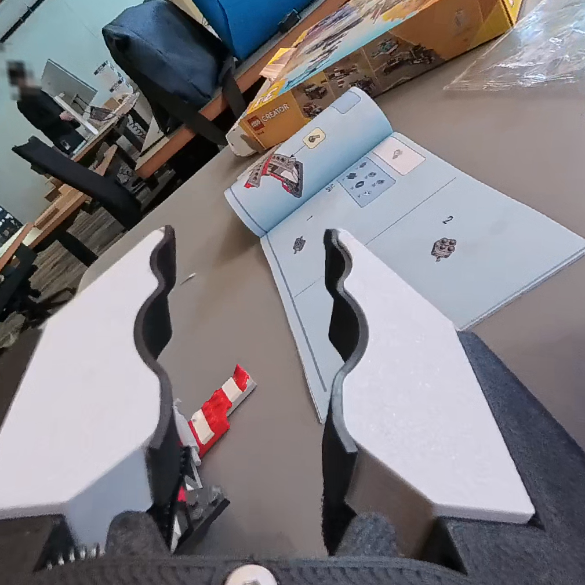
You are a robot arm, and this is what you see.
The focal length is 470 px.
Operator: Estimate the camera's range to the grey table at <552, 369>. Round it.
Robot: 16 centimetres.
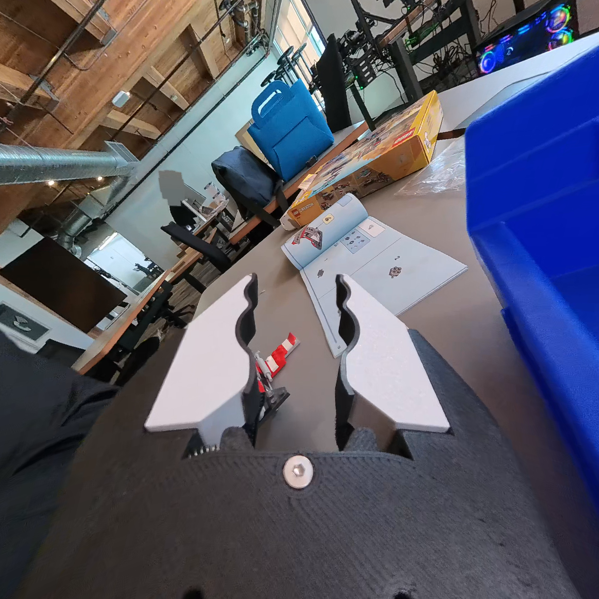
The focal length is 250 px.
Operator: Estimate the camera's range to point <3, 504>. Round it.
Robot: 20 centimetres.
